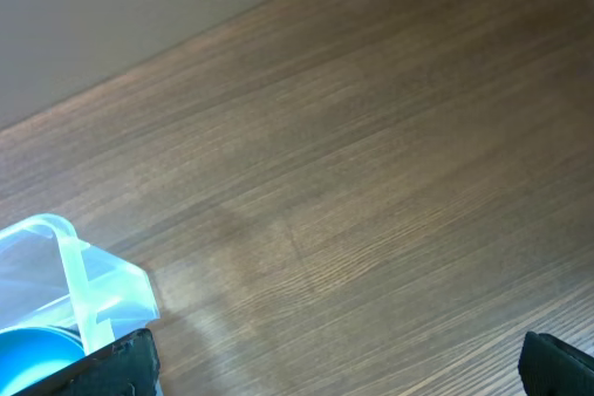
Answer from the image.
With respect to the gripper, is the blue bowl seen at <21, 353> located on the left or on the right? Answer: Left.
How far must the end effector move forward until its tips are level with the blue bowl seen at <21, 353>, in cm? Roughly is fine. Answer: 19 centimetres.
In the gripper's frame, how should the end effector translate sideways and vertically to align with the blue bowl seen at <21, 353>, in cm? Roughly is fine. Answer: Left 31 centimetres, down 20 centimetres.
